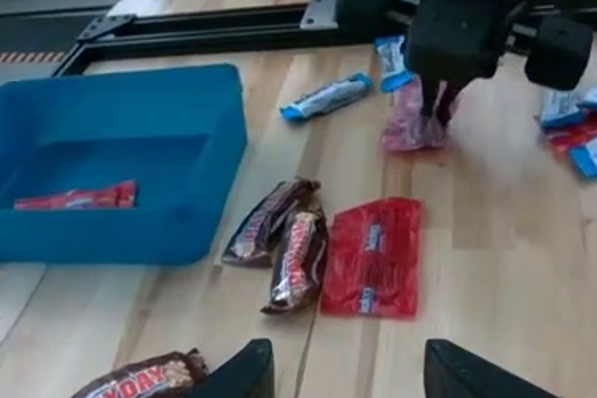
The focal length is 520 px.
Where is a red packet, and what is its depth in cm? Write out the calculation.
Location: (371, 279)
Endpoints: (328, 255), (417, 258)
Span in the image = sqrt((417 - 328)^2 + (258 - 255)^2) = 89 px
True span: about 6.2 cm
Depth = focal length * true span / span in the image = 520 * 6.2 / 89 = 36.2 cm
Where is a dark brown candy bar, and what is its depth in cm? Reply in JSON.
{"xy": [134, 390], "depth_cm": 30.3}
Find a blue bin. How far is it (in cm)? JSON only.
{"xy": [67, 132], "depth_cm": 53.3}
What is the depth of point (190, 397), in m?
0.077
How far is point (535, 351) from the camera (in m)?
0.306
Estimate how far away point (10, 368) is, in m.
0.361
